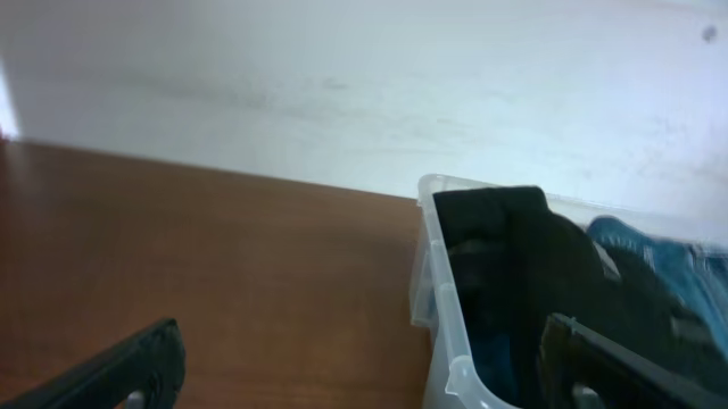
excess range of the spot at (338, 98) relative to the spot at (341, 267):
13.3 cm
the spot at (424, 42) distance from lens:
54.2 cm
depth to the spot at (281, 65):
56.0 cm
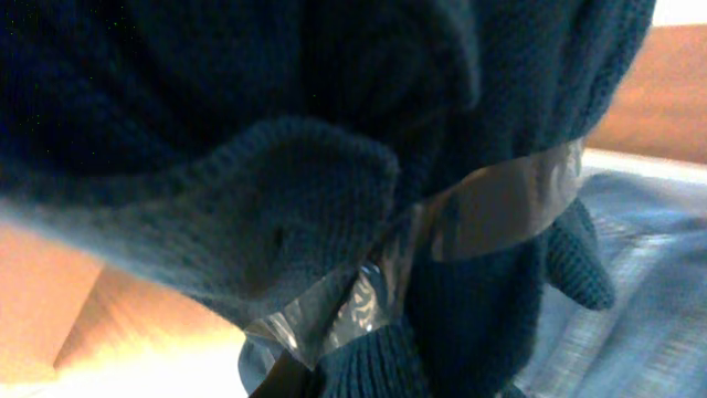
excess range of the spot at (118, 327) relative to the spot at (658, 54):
29.4 cm
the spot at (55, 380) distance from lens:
70.7 cm
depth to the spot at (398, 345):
5.7 cm
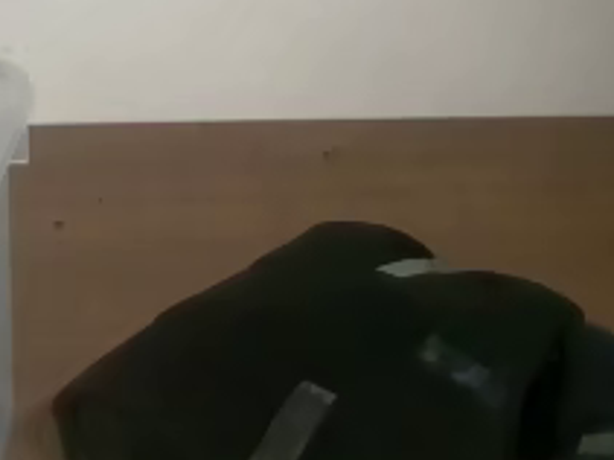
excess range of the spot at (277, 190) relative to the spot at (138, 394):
23.1 cm
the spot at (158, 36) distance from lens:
59.2 cm
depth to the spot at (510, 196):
55.6 cm
